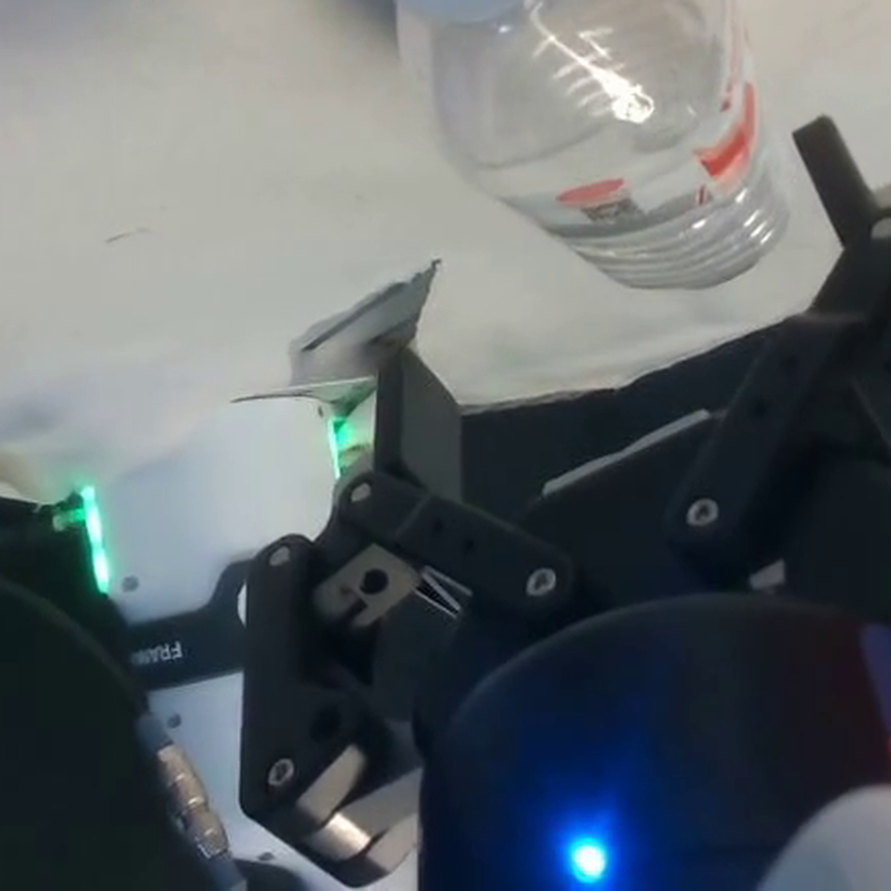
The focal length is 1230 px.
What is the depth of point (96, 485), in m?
0.664
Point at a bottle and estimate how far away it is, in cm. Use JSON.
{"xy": [572, 45], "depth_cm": 21.2}
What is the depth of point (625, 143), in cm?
23.9
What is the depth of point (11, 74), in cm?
28.3
